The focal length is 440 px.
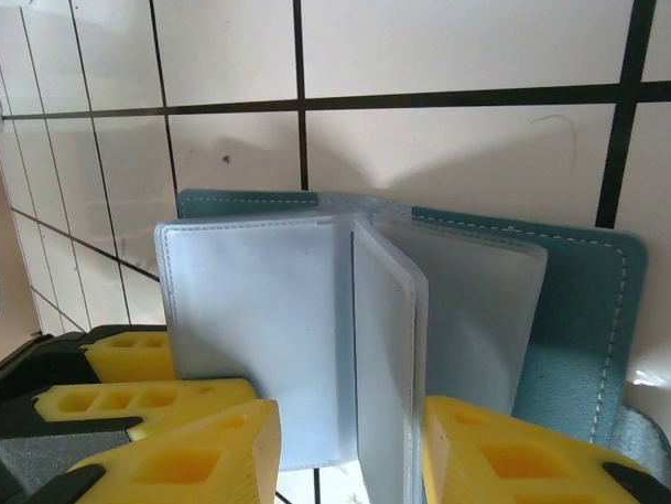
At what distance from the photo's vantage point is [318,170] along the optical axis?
0.156m

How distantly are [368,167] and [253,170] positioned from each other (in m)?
0.061

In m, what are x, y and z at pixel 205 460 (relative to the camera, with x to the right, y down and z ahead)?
(-0.021, 0.034, 0.070)

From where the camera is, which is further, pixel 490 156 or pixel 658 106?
pixel 490 156

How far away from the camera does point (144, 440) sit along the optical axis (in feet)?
0.234

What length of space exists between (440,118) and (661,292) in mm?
68

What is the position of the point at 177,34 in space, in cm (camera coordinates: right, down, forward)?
(-7.1, -9.7, 19.6)

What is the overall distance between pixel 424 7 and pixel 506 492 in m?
0.113

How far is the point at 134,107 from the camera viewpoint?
0.789 ft

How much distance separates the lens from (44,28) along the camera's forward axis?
0.303m

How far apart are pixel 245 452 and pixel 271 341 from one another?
7.4cm

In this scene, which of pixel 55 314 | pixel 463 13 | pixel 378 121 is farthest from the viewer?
pixel 55 314

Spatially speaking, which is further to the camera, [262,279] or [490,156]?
[262,279]

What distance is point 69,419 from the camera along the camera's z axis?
4.67 inches

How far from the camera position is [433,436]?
0.080 metres

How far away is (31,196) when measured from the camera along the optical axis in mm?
438

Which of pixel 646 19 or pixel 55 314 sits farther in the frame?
pixel 55 314

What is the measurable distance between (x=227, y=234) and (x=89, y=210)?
0.253 m

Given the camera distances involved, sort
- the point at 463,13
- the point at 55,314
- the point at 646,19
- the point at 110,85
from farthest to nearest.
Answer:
the point at 55,314
the point at 110,85
the point at 463,13
the point at 646,19

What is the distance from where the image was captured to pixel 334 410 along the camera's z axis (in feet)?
0.489

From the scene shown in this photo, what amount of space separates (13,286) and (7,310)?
3.7 centimetres

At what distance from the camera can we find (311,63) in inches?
5.78

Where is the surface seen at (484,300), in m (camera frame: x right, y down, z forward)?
(0.038, 0.012, 0.110)
